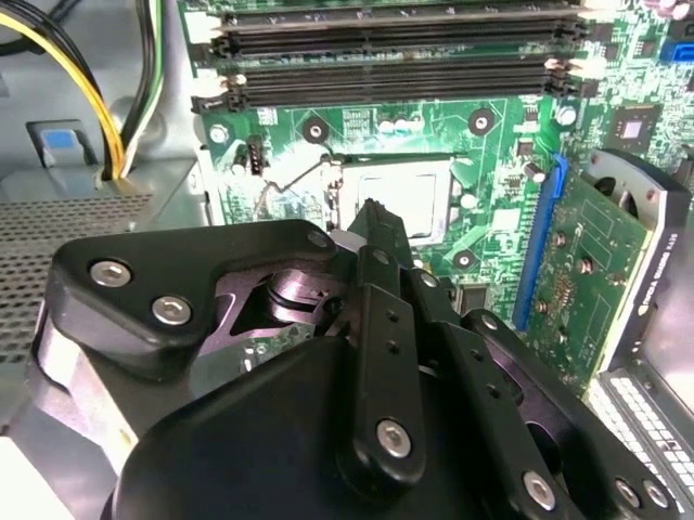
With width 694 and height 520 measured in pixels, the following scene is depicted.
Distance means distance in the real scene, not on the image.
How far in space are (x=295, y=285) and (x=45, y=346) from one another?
2.21 inches

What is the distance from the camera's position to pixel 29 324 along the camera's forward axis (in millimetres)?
109

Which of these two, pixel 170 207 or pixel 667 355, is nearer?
pixel 170 207

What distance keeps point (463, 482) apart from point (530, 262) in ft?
0.59

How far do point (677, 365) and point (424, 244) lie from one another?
179 millimetres

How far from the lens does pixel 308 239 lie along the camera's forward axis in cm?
11.4

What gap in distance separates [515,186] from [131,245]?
0.18m

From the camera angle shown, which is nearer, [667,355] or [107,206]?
[107,206]

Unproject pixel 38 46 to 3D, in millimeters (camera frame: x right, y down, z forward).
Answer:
(-129, -88, 178)

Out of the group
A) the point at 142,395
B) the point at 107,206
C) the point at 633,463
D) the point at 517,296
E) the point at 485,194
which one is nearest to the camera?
the point at 142,395

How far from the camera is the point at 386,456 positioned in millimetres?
61

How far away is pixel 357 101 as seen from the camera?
184 millimetres

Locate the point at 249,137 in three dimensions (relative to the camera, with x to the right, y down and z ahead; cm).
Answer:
(-4.3, -5.4, 19.4)

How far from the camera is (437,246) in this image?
0.23 m

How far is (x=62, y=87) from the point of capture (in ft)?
0.62

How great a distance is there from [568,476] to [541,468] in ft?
0.08

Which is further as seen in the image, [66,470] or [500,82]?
[500,82]

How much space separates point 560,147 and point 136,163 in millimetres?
201

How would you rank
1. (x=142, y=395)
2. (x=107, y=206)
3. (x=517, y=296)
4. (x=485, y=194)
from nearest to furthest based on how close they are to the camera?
(x=142, y=395) → (x=107, y=206) → (x=485, y=194) → (x=517, y=296)

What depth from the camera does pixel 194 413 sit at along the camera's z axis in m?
0.06

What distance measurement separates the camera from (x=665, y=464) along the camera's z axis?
22.9cm

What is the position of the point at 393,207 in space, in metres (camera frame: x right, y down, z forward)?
(0.023, -0.024, 0.210)

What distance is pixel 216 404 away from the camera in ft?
0.22
